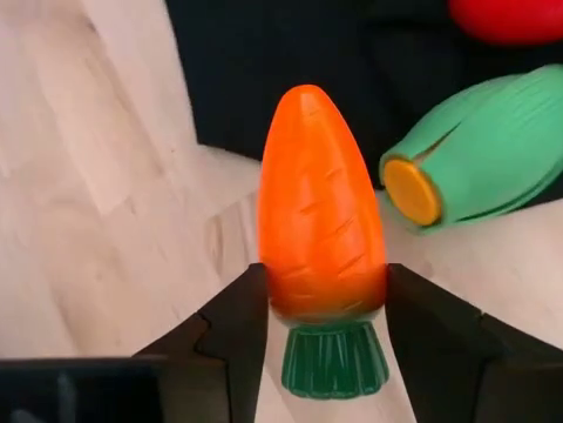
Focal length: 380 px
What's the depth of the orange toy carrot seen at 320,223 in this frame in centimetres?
9.8 cm.
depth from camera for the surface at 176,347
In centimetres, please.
6.1 cm.
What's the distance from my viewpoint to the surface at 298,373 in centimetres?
10.1 cm.
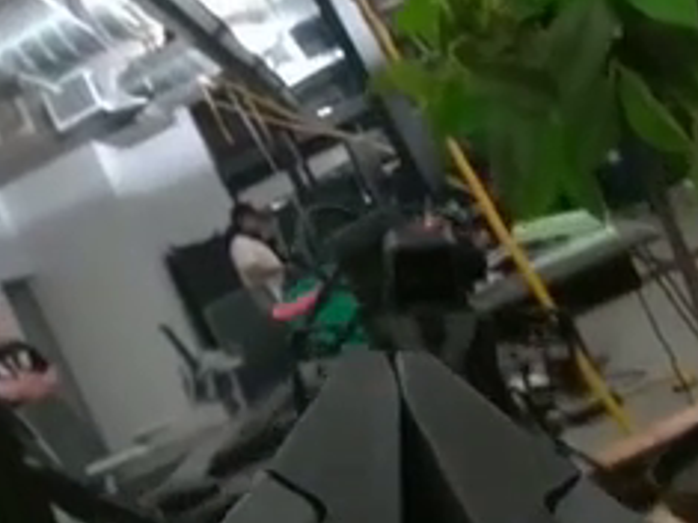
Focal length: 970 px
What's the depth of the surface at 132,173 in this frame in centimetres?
497.9 cm.
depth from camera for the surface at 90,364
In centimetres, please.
480.6 cm.
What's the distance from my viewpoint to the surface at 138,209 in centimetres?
494.6 cm.
